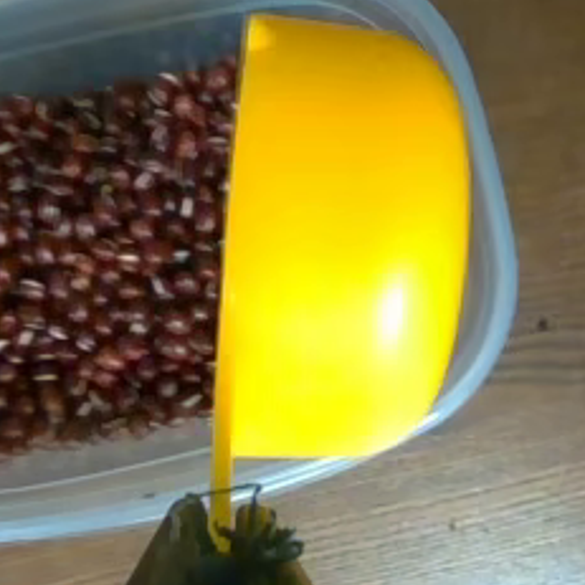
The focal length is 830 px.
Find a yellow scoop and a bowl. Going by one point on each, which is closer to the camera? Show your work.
Yellow scoop: pixel (345, 226), depth: about 9.3 cm
Bowl: pixel (69, 36), depth: about 18.9 cm
Compare the depths: 9.3 < 18.9
Closer: yellow scoop
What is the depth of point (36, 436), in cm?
20.9
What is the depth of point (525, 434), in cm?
26.4
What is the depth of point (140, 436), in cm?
21.5
